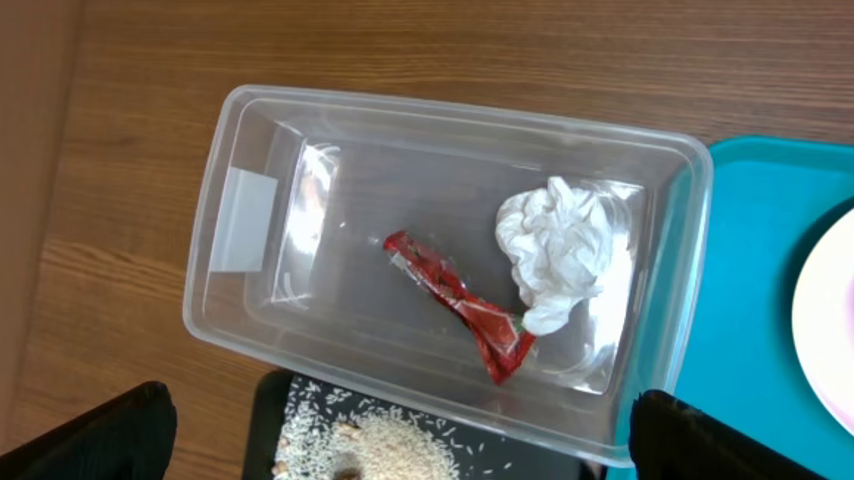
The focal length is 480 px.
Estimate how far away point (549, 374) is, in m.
0.366
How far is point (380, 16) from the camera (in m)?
0.430
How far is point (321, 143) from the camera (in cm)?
42.3
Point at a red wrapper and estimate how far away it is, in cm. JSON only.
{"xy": [502, 340], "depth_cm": 35.3}
